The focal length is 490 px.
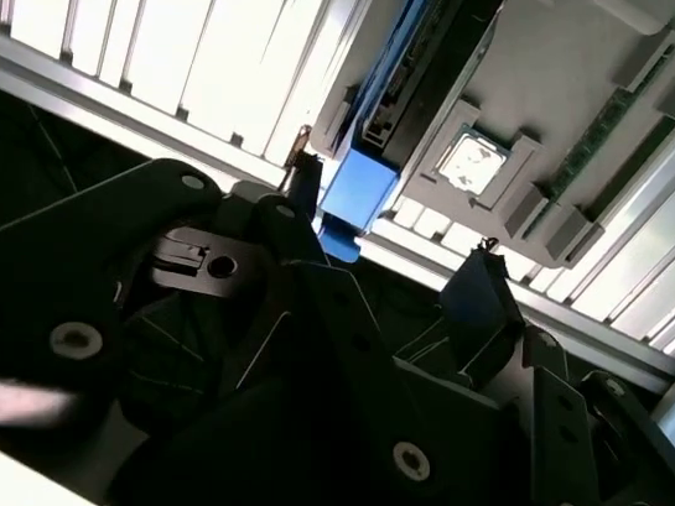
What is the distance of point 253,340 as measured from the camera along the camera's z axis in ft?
0.316

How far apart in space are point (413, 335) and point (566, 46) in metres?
1.207

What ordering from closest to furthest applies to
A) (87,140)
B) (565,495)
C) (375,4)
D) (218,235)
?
(565,495) → (218,235) → (375,4) → (87,140)

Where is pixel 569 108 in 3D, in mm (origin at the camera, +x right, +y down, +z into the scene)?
(143, -90, 299)

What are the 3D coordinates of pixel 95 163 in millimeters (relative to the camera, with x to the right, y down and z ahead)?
(-598, -221, 1223)

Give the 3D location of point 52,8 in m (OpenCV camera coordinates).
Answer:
(-0.174, -0.150, 0.302)

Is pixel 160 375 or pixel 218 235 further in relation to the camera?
pixel 160 375

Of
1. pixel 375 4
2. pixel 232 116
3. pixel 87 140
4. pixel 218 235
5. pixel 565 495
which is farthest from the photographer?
pixel 87 140

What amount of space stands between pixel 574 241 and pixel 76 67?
13.57 inches

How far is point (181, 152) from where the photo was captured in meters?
0.343

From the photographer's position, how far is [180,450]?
61 millimetres

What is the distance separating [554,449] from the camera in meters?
0.078

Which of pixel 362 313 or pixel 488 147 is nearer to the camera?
pixel 362 313

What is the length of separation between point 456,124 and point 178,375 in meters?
1.412

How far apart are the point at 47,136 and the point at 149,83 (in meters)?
1.069

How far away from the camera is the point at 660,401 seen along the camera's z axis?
1.327 feet

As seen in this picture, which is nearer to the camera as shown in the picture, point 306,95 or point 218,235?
point 218,235

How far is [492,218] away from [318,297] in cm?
27.6

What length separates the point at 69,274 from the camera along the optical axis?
0.071m

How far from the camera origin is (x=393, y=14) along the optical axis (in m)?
0.283

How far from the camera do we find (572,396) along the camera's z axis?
0.095 metres

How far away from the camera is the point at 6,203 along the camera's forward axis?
1.285 m
